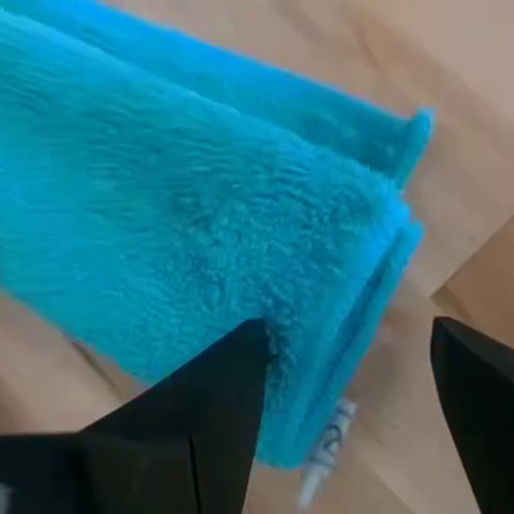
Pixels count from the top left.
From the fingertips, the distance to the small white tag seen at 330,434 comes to 2.8 centimetres.
